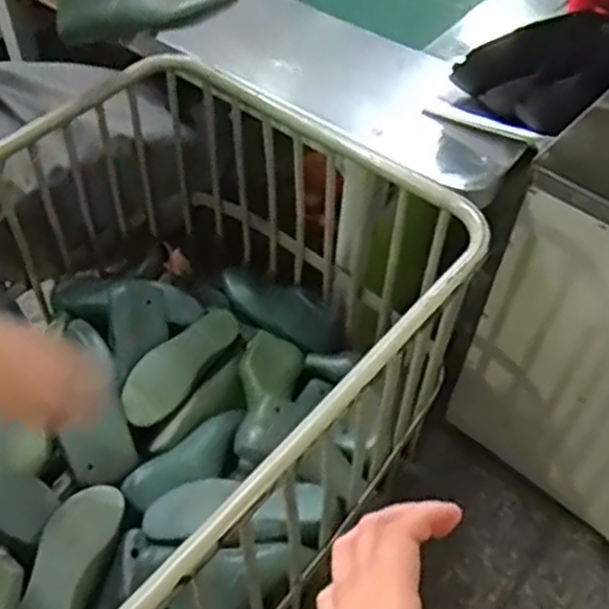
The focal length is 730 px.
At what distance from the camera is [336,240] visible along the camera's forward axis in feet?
3.856

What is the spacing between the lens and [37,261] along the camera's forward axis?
116.8 cm

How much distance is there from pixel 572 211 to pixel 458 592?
0.732 meters

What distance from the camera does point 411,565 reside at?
1.131 feet

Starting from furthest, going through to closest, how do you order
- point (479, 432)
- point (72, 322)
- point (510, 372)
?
1. point (479, 432)
2. point (510, 372)
3. point (72, 322)

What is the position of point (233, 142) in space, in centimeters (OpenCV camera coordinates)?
(-11.5, -26.3, 117.0)

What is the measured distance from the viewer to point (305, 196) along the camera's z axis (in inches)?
44.50

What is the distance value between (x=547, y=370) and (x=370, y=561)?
919 mm

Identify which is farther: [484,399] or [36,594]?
[484,399]

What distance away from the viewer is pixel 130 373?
43.79 inches

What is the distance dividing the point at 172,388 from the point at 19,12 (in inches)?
32.88

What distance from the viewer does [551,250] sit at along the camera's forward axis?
3.429 ft

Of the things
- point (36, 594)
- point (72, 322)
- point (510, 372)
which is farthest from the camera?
point (510, 372)

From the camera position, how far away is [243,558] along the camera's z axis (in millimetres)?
877

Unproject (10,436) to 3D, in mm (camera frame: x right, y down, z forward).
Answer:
(-401, 180, 991)

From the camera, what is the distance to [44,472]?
1.017m

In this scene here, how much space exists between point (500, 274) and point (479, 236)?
32.1 centimetres

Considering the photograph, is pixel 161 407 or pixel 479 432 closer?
pixel 161 407

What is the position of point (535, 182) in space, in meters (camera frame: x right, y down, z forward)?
(0.308, -0.165, 1.004)

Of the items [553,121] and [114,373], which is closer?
[553,121]

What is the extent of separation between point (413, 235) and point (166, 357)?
42.1 cm

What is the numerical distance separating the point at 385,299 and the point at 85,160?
50.1cm

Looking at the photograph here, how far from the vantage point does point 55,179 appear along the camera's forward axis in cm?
105.8
